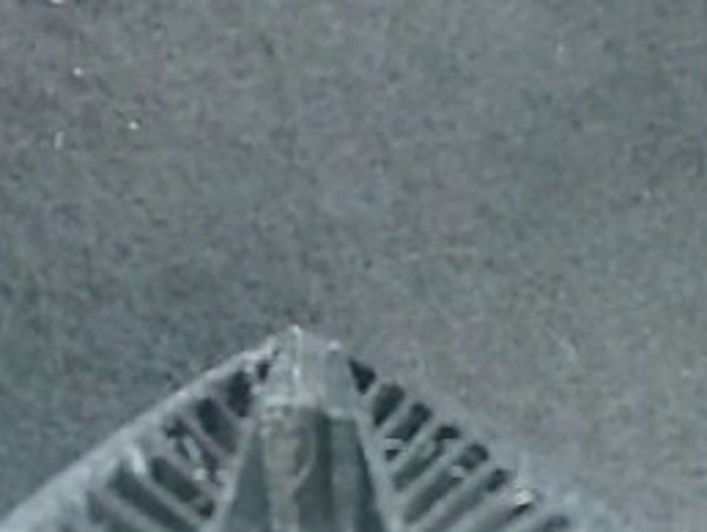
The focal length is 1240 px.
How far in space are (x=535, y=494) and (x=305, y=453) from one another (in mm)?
26

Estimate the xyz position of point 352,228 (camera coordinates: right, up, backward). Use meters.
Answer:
(0.000, 0.004, -0.148)

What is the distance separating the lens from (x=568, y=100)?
15.1 cm

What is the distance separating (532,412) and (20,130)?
69mm

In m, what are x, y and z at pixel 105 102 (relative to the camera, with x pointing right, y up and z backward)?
(-0.030, 0.019, -0.148)

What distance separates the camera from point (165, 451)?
0.11m

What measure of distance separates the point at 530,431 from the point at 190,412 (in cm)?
4.5

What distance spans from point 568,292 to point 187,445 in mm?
54

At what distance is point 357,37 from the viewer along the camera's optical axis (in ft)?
0.49

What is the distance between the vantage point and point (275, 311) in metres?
0.15

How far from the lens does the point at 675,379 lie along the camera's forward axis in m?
0.15

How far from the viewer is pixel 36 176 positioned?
147 millimetres

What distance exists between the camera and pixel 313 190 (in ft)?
0.49

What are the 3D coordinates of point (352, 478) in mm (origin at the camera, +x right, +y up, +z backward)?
(0, -20, -118)

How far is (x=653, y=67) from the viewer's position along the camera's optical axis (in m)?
0.15

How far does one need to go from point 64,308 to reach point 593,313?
0.203 feet

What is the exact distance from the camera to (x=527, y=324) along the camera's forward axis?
0.484 ft

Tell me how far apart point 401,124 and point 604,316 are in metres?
0.03
